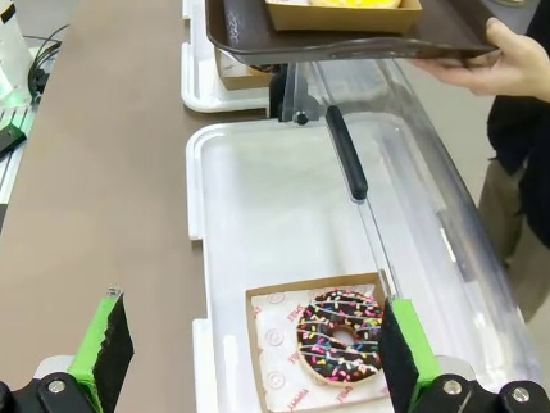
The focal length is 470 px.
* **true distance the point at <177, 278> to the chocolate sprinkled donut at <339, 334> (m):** 0.19
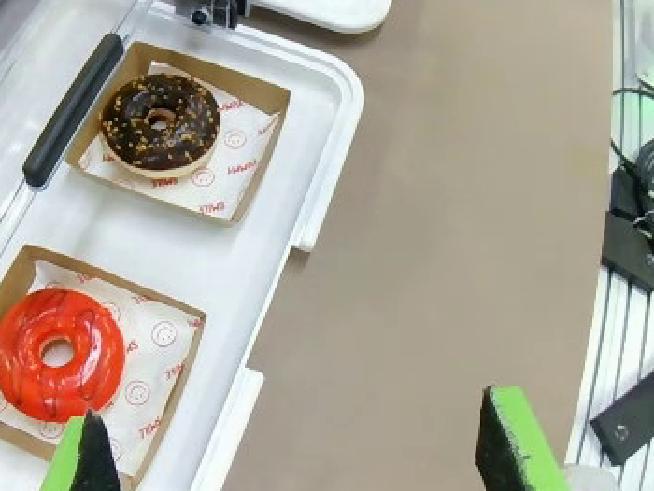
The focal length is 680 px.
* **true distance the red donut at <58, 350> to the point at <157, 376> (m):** 0.07
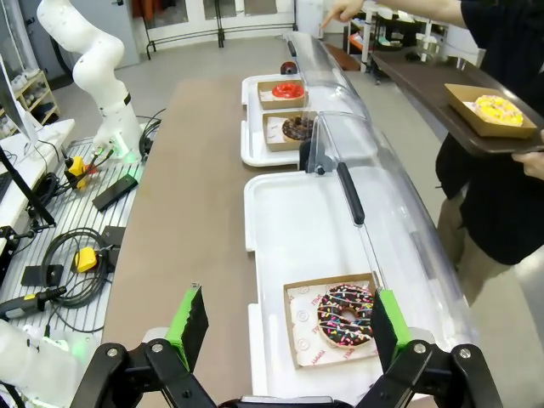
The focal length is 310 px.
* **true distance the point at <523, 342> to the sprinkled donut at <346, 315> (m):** 1.39
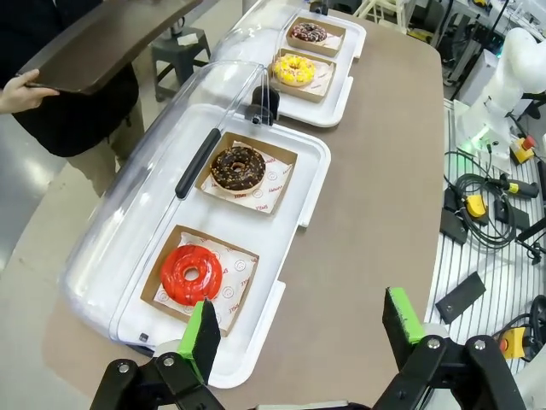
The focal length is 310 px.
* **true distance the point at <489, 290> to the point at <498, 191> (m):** 0.28
